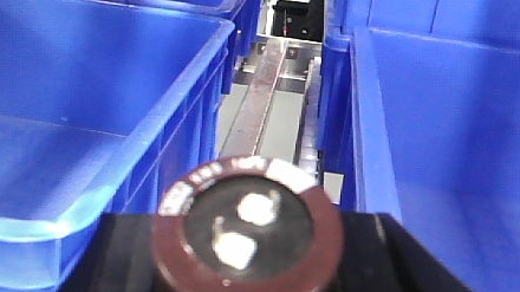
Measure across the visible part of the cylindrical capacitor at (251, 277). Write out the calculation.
Real size ≈ 2.5 cm
Edges: (158, 277), (333, 277)
Apparent size = 333 - 158 = 175 px
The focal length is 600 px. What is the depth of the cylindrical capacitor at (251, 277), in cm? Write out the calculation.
Depth = focal length · real size / apparent size = 600 · 2.5 / 175 = 8.6 cm
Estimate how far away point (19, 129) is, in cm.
66.5
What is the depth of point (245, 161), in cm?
10.1
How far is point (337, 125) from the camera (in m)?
0.67
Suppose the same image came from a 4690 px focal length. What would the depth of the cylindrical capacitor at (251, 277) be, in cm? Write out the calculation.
Depth = focal length · real size / apparent size = 4690 · 2.5 / 175 = 67.0 cm
